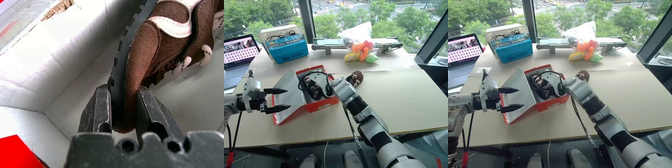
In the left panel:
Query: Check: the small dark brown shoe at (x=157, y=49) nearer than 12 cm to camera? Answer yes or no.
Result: yes
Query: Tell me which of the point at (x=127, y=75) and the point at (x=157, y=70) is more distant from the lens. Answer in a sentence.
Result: Of the point at (x=127, y=75) and the point at (x=157, y=70), the one farther from the camera is the point at (x=157, y=70).
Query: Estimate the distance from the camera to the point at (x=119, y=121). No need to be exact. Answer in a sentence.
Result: By my estimate, the point at (x=119, y=121) is 9 cm from the camera.
